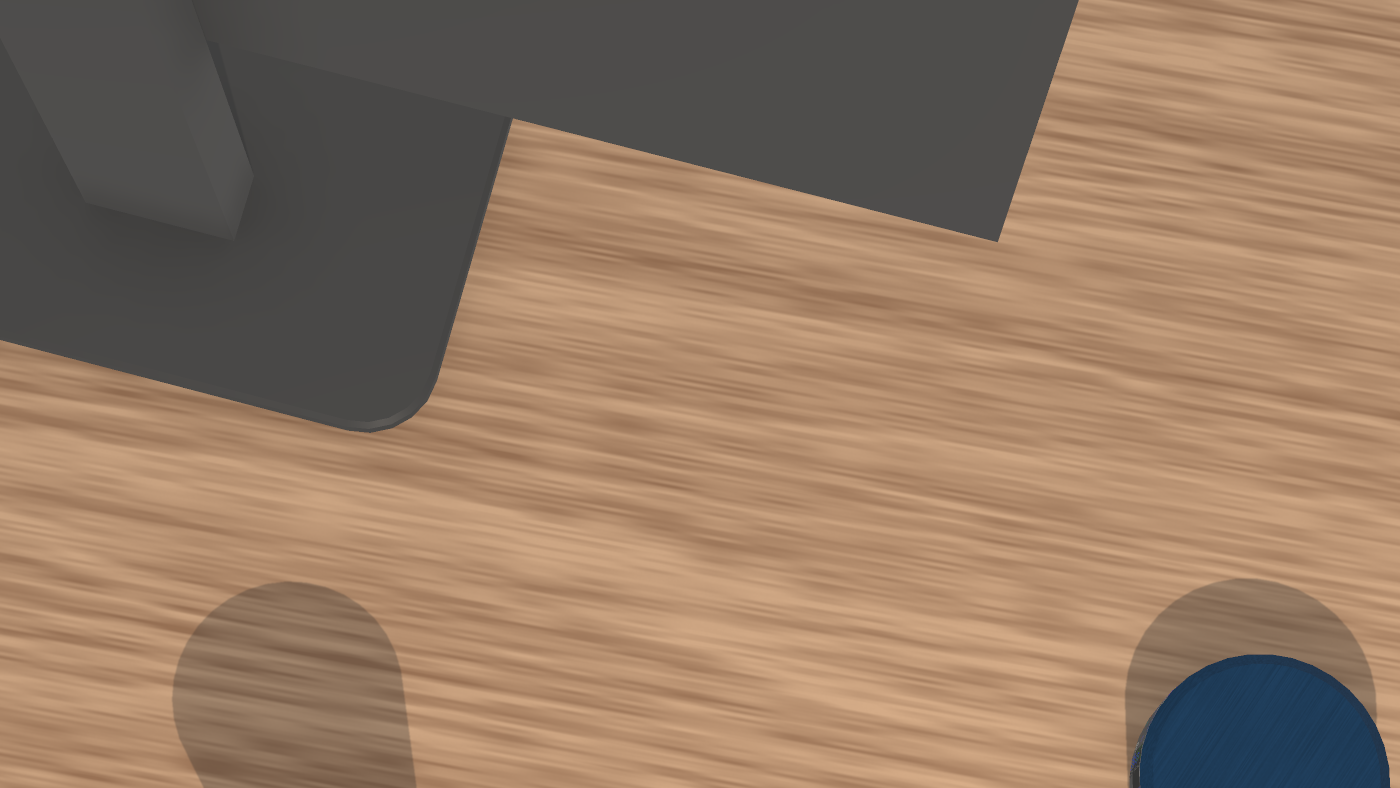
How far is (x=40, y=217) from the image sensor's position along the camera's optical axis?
1.288 meters

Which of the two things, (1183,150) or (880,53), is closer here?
(880,53)

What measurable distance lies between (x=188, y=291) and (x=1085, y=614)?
33.6 centimetres

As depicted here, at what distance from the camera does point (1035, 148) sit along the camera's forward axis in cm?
130.9

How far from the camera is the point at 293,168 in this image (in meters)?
1.293

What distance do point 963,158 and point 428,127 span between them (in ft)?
0.938

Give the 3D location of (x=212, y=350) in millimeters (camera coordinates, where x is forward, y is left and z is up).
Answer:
(1277, 172, 15)

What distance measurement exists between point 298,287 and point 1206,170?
12.96 inches

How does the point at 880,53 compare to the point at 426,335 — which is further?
the point at 426,335

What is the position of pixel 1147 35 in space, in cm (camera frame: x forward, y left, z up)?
(132.0, -16.3, 13.1)

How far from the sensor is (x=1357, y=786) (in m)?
1.220

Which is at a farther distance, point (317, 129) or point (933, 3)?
point (317, 129)

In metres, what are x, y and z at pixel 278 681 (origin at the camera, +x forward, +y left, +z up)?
(1.259, 0.147, -0.100)

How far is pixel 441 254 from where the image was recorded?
1.286 metres

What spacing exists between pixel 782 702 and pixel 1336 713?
0.623 feet

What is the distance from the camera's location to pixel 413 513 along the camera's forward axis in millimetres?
1274

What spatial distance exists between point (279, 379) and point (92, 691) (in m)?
0.127

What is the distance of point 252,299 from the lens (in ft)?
4.204

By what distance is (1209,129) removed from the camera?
1312 mm

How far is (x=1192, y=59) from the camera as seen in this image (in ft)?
4.325
